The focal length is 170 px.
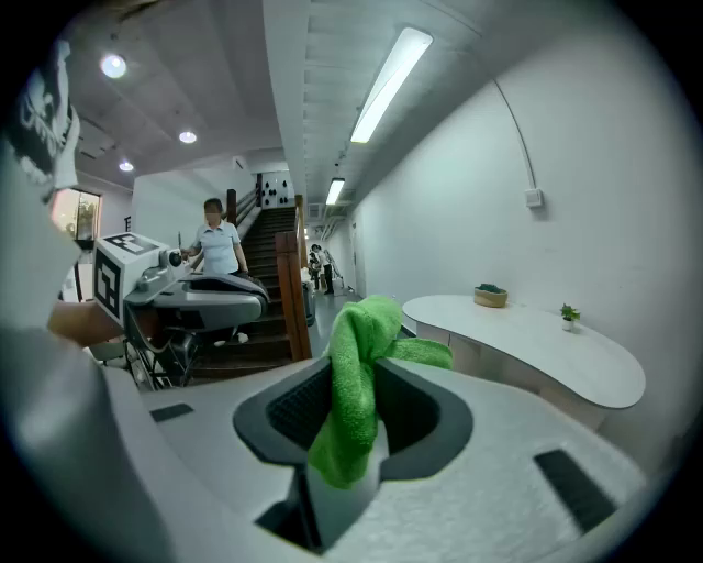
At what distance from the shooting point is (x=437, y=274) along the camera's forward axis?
145.9cm

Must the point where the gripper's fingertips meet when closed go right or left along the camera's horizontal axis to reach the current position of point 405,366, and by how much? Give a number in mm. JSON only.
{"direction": "right", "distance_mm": 38}

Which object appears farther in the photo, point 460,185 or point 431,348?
point 460,185

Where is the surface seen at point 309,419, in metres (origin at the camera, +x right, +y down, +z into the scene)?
(-0.024, 0.078, 0.072)

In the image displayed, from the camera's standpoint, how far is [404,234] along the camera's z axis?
1954 millimetres

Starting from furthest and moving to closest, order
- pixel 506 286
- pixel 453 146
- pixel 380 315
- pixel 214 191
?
pixel 214 191 > pixel 453 146 > pixel 506 286 > pixel 380 315

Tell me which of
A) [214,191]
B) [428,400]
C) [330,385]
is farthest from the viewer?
[214,191]

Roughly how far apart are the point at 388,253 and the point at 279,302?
1.667 meters

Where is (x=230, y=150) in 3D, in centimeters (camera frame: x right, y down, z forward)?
(-274.2, -282.0, 262.8)

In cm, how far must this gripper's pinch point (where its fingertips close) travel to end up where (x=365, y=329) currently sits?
2.3

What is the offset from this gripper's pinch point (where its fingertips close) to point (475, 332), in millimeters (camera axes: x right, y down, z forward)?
(510, 178, 465)

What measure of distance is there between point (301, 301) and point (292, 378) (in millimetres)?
1238

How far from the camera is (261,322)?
66.88 inches

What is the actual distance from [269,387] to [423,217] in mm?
1800

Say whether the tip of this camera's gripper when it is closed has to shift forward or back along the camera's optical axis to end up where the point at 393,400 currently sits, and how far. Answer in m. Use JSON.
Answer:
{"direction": "back", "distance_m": 0.027}

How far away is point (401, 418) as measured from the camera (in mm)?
71

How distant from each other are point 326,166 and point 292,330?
2636mm

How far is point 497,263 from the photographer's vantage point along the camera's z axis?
34.17 inches

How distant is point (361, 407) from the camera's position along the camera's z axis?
0.086 m

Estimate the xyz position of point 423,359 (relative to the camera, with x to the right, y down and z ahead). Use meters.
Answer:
(0.052, 0.061, 0.110)

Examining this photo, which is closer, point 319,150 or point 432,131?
point 432,131

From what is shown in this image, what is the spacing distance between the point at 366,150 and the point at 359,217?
157.5cm

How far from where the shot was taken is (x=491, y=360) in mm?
612

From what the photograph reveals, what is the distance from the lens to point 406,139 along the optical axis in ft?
5.032

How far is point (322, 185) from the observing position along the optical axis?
3.222 m

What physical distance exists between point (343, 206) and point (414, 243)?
318.5 cm

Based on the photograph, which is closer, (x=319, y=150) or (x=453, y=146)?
(x=453, y=146)
